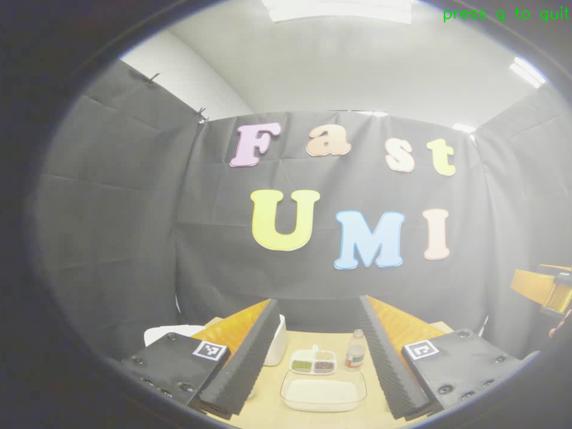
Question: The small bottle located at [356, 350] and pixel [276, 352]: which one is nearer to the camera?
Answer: the small bottle located at [356, 350]

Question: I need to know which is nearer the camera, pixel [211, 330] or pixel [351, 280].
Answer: pixel [211, 330]

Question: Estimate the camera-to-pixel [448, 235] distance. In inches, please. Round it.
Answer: 30 inches

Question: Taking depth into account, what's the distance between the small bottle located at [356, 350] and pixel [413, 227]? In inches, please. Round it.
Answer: 28 inches

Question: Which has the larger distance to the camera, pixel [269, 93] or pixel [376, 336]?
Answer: pixel [269, 93]

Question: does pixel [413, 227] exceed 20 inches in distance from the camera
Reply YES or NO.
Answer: YES

